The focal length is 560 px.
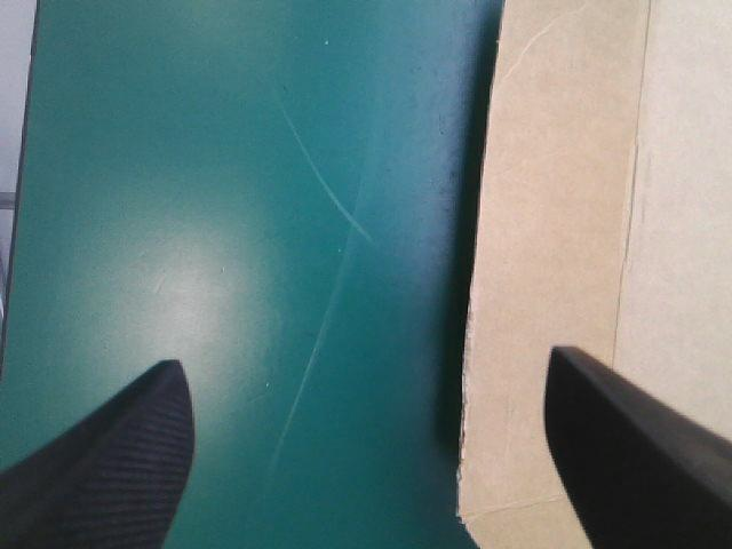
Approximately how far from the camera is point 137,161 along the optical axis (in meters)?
0.322

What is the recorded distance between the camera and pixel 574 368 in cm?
10.4

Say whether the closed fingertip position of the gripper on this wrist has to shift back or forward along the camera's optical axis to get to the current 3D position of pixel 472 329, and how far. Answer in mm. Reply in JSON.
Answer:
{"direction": "forward", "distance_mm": 169}

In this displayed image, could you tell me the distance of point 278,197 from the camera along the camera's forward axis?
12.48 inches

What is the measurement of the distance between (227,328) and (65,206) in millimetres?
114

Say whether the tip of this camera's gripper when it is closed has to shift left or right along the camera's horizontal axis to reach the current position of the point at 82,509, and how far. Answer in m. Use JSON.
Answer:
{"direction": "left", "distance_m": 0.039}

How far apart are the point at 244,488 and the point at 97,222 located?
6.67 inches

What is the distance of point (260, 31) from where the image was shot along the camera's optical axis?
32.0 cm

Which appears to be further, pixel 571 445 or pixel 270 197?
pixel 270 197

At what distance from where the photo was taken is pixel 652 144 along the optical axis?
303mm

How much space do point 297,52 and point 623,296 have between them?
0.728ft

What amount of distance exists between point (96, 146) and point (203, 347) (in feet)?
0.422

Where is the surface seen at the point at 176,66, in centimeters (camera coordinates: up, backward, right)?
(10.2, -32.3, -10.5)

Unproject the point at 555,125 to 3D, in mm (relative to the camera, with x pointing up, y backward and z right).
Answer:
(64, -300, 102)

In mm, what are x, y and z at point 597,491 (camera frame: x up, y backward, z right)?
(-42, -98, 40)

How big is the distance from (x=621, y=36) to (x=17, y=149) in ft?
1.098

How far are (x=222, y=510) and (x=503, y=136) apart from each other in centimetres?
25.4

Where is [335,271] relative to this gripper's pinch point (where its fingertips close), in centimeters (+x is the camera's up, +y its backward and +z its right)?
(1.7, -19.4, -1.6)

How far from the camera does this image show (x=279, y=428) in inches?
12.34

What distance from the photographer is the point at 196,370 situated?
317mm

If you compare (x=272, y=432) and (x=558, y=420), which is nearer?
(x=558, y=420)

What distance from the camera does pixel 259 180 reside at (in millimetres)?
318

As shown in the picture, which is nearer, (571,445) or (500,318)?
(571,445)

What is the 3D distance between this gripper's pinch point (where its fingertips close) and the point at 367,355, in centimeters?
19.3

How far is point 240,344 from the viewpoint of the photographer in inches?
12.45
